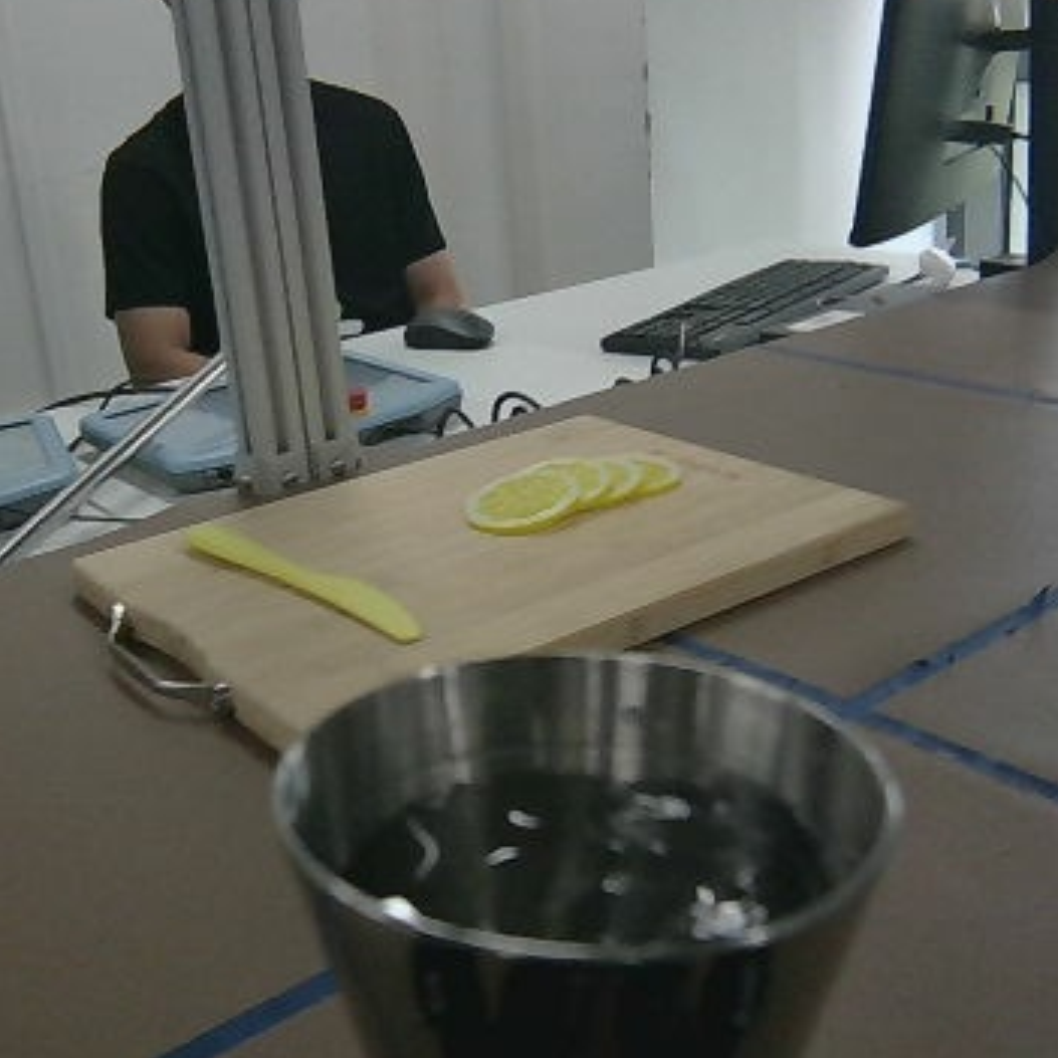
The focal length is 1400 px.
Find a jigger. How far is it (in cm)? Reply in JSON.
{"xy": [586, 869], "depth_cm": 16.6}
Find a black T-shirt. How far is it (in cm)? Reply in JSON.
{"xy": [384, 227], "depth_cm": 194.5}
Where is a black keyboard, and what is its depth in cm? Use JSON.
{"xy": [746, 311], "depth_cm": 151.7}
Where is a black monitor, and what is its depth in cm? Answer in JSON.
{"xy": [969, 10], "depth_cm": 127.4}
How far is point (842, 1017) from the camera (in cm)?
36.6
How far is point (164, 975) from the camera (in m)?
0.406
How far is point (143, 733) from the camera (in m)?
0.545
